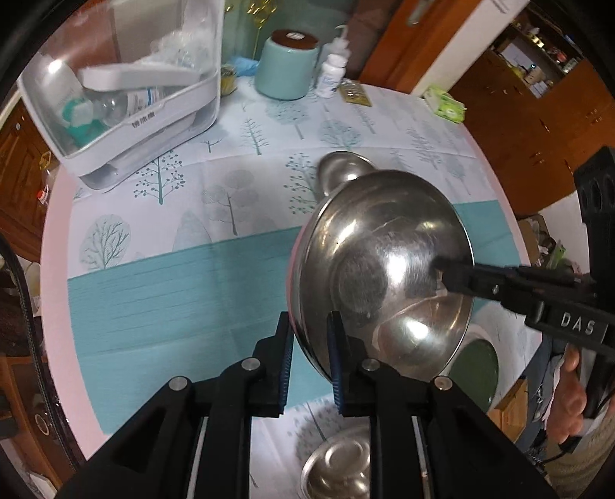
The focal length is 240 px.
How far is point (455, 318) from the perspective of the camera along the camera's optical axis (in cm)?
13.2

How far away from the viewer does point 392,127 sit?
473 millimetres

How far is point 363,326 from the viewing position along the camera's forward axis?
5.53 inches

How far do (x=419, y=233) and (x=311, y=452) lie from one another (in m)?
0.301

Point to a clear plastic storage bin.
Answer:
[126, 98]

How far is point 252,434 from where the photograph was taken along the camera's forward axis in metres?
0.223

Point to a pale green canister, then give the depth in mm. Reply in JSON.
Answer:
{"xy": [287, 63], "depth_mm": 325}

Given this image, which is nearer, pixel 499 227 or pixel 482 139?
pixel 499 227

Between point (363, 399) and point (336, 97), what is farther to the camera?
point (336, 97)

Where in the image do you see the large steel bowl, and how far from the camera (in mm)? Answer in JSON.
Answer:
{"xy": [385, 276], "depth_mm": 142}

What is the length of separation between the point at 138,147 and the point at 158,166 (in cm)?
5.3

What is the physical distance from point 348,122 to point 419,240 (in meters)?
0.391

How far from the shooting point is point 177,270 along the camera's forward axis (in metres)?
0.266

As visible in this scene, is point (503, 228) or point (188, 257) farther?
point (503, 228)

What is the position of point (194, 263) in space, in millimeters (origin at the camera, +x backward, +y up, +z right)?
(-274, -17, -142)

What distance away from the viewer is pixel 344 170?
1.068ft

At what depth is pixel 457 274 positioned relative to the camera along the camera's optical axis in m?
0.129

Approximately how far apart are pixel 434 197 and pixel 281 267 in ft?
0.697

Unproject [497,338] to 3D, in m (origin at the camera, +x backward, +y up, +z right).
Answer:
(-0.375, -0.191, 0.421)

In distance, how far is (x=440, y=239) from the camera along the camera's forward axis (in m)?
0.139
